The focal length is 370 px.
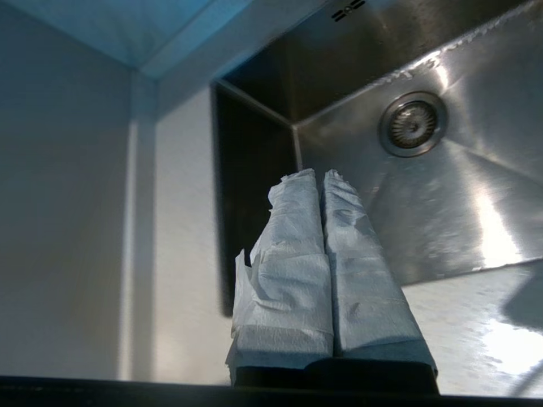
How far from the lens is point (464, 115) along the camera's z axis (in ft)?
1.815

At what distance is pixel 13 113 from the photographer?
53.3 cm

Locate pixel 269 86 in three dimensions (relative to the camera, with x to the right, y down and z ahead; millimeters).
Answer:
(-3, -213, 664)

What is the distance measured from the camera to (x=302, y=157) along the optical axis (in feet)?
2.427

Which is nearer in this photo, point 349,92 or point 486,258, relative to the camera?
point 486,258

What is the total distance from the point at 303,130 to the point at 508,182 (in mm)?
393

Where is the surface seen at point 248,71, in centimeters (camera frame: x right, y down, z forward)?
(-3.9, -22.6, 62.2)

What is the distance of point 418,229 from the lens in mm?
561

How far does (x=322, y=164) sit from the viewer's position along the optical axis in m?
0.706

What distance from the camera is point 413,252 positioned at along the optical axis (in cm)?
56.0

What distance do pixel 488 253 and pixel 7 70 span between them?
2.445 feet

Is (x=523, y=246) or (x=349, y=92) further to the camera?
(x=349, y=92)

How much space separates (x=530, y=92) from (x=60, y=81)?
722mm

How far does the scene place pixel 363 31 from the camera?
1.859ft

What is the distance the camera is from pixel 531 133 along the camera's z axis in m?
0.483

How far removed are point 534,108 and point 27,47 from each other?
0.763m

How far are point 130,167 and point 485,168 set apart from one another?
1.897 ft

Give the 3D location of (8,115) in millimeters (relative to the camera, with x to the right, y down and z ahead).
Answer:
(-378, -127, 527)

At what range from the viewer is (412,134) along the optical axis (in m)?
0.604

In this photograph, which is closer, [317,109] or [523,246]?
[523,246]

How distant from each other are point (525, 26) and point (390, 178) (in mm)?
293
